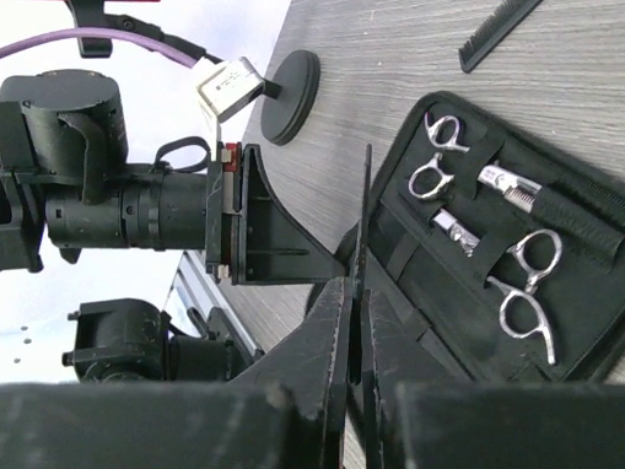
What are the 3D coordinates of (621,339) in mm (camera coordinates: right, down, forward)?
(133, 45, 214)

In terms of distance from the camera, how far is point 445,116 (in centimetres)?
34.8

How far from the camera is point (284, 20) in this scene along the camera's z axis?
0.711 m

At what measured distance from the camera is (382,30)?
0.474 meters

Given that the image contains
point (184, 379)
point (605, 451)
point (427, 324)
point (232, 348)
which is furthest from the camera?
point (232, 348)

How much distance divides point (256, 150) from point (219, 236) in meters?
0.064

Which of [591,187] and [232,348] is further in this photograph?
[232,348]

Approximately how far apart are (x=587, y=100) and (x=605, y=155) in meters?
0.036

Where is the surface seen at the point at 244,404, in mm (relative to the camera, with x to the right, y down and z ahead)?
(-4, 11, 35)

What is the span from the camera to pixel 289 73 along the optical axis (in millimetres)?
601

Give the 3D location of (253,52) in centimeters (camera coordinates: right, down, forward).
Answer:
(-8.2, -26.0, 77.1)

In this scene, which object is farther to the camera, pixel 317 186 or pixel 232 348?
pixel 232 348

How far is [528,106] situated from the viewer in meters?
0.298

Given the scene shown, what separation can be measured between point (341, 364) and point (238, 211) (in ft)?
0.925

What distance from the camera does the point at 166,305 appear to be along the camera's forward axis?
838mm

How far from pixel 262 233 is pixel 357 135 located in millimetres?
143

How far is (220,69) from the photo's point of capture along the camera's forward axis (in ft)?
1.244

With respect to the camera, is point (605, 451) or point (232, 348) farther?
point (232, 348)

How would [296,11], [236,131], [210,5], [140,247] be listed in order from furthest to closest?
[236,131], [210,5], [296,11], [140,247]

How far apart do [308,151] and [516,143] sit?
0.282 meters

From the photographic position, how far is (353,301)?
0.131m

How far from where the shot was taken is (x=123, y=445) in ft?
0.109

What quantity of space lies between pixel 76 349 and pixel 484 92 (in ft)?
1.241
